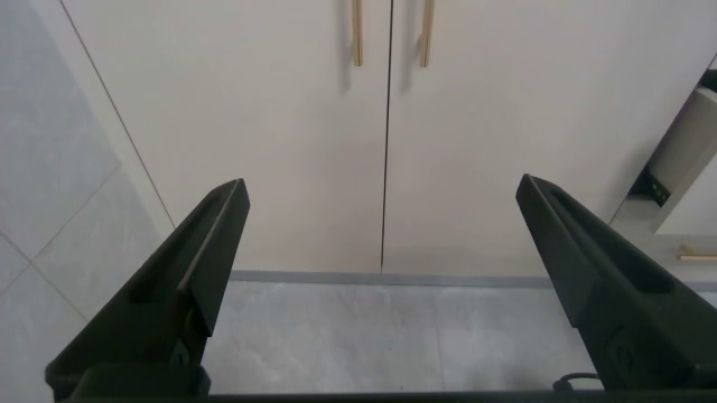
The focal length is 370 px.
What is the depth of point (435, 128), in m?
0.515
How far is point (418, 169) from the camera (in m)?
0.567
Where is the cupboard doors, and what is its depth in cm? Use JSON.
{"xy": [505, 112], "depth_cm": 49.5}
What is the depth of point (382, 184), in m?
0.590
